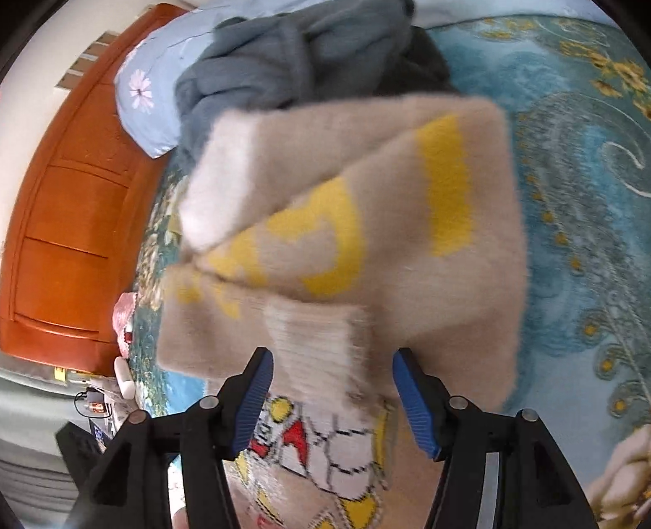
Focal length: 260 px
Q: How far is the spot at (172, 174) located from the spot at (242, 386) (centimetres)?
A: About 75.0 cm apart.
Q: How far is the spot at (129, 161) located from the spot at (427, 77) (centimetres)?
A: About 98.8 cm apart.
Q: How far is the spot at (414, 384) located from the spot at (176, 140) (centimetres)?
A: About 87.7 cm apart.
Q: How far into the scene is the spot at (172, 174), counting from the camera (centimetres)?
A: It's about 62.0 cm away.
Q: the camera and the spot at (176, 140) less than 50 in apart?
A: yes
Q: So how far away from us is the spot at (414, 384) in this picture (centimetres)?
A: It's roughly 8.0 cm from the lens.
